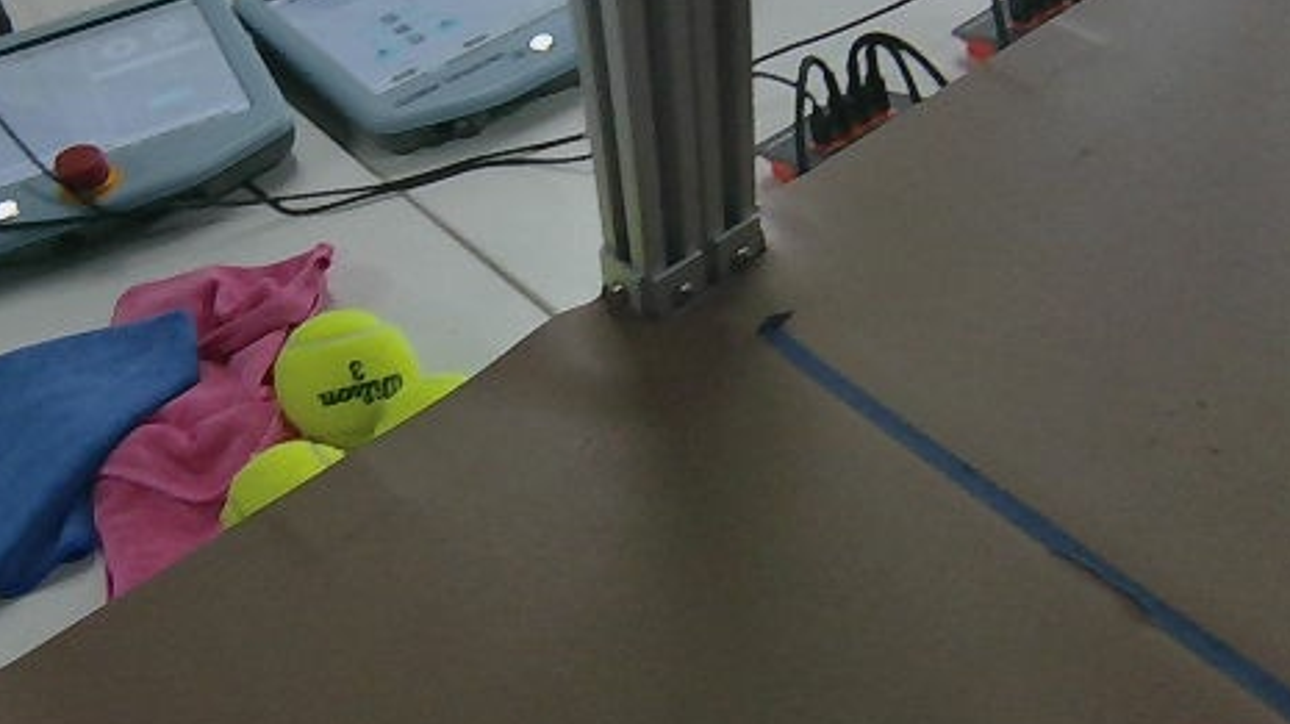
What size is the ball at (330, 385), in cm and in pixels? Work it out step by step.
Physical span ≈ 6.6 cm
Opposite edges: (295, 429), (385, 320)
Span in the image = √((385 − 295)² + (429 − 320)²) = 141 px
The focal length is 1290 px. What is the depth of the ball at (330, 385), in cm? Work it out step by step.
Depth = focal length × physical span / span in the image = 1290 × 6.6 / 141 = 60.4 cm
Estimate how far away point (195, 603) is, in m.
0.450
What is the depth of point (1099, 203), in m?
0.557
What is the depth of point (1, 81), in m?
0.838
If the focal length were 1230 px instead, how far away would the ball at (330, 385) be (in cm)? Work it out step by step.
Depth = focal length × physical span / span in the image = 1230 × 6.6 / 141 = 57.6 cm
